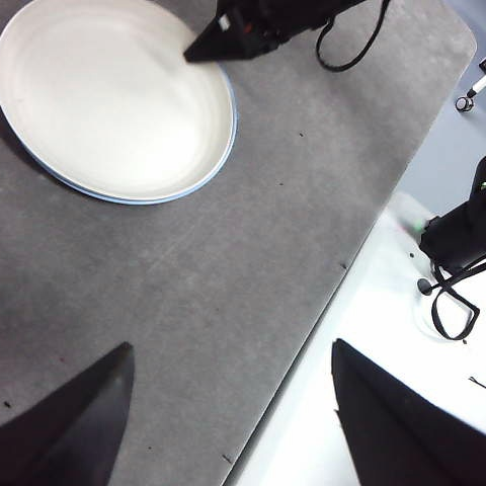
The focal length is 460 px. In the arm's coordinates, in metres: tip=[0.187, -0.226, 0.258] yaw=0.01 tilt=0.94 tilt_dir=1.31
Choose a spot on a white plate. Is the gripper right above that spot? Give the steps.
White plate: pixel (104, 96)
Going straight down, the gripper lands at: (115, 453)
Offset right in the image ≈ -0.052 m
Offset up in the image ≈ 0.298 m
Image right, in the arm's axes = (cos(yaw), sin(yaw)) = (cos(0.01), sin(0.01)) = (1.000, 0.010)
Image up, in the arm's axes = (-sin(yaw), cos(yaw)) = (-0.010, 1.000)
Move = offset right × image right + offset up × image up = -0.052 × (1.000, 0.010) + 0.298 × (-0.010, 1.000) = (-0.055, 0.297) m
Target = tip + move = (0.187, -0.226) + (-0.055, 0.297) = (0.132, 0.071) m
Distance to move = √((-0.055)² + 0.297²) = 0.302 m
Lined up (within 0.02 m)? 0.302 ≥ 0.02, so no
